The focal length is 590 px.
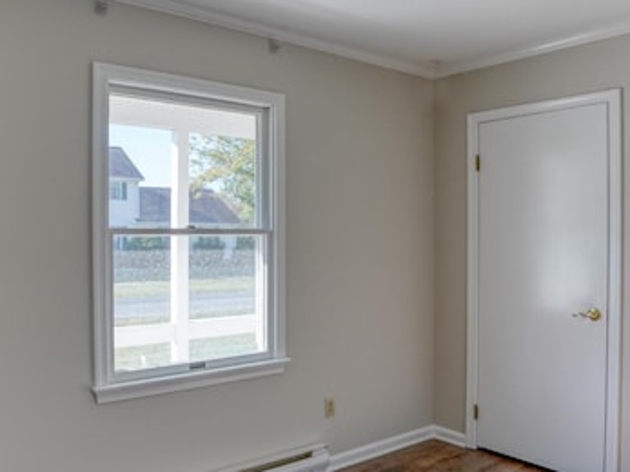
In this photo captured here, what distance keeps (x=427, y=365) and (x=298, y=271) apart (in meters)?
1.36

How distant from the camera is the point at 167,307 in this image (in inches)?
110

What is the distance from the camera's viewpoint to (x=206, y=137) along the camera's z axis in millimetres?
2940

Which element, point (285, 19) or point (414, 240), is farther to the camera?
point (414, 240)

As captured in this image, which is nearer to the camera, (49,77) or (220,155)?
(49,77)

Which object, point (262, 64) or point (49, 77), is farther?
point (262, 64)

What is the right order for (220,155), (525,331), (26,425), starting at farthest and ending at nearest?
(525,331), (220,155), (26,425)

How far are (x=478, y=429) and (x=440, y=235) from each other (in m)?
1.29

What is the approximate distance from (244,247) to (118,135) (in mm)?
878

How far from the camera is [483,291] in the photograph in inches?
151

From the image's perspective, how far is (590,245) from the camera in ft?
11.1

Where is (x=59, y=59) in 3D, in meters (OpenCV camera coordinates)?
(-1.08, -0.75, 2.40)

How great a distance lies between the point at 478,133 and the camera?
3.87m

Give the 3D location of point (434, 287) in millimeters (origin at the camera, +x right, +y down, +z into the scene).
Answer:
(807, 357, 4110)

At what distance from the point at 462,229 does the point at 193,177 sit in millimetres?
1922

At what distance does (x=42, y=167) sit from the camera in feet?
7.71

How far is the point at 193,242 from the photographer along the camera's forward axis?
113 inches

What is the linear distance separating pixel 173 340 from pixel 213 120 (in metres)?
1.12

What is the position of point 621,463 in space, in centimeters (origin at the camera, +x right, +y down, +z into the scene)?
(161, 121, 324)

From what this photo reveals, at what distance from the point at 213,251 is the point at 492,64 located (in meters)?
2.15

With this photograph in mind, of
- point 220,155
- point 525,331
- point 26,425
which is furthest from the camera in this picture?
point 525,331

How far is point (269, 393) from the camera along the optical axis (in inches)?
124

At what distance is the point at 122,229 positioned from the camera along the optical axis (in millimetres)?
2591
